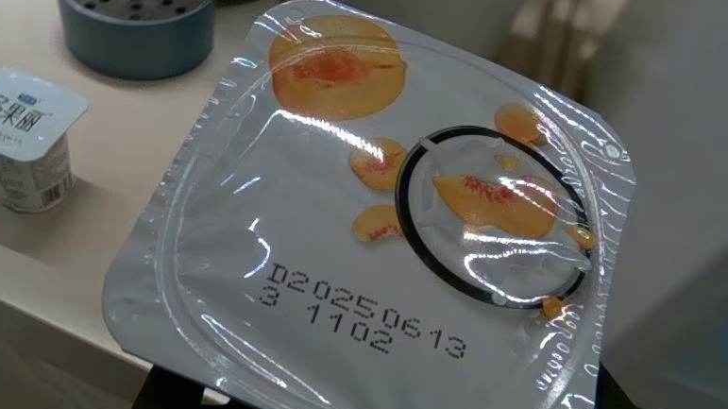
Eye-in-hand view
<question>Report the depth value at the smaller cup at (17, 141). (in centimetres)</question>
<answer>I'd say 33.0 centimetres.</answer>
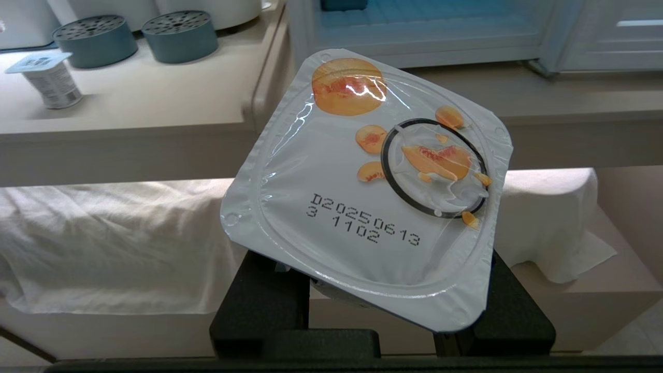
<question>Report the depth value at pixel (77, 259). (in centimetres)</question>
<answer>I'd say 81.5 centimetres.</answer>
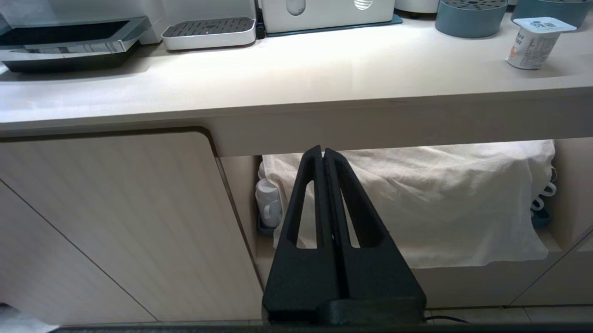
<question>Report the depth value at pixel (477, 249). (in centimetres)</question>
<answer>I'd say 78.7 centimetres.</answer>
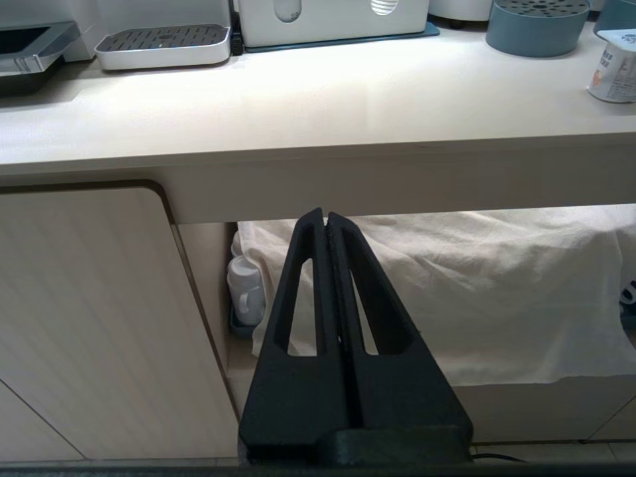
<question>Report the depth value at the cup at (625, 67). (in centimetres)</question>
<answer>I'd say 48.2 centimetres.</answer>
